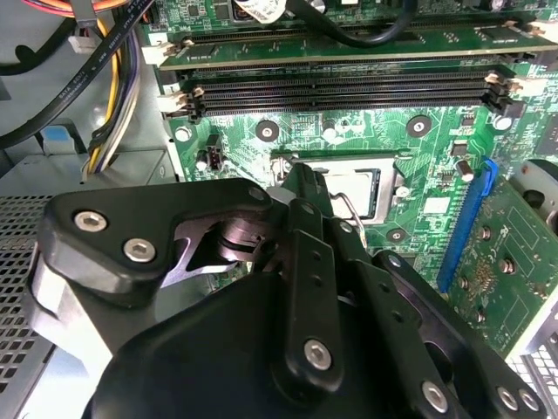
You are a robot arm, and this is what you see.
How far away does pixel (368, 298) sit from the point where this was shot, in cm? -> 9 cm
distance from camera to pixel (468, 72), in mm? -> 148 mm
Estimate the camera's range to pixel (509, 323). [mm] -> 164 mm
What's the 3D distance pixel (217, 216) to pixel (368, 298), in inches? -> 2 in
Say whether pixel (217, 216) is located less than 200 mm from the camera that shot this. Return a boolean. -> true
